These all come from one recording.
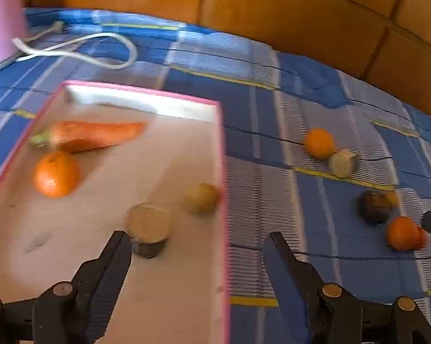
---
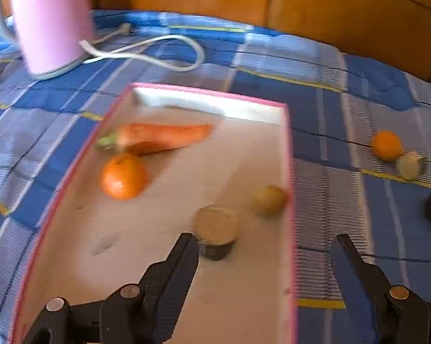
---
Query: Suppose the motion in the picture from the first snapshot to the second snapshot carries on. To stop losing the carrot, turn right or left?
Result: right
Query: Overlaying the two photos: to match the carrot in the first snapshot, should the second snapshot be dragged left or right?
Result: left
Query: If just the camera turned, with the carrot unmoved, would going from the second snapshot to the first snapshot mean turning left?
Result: no
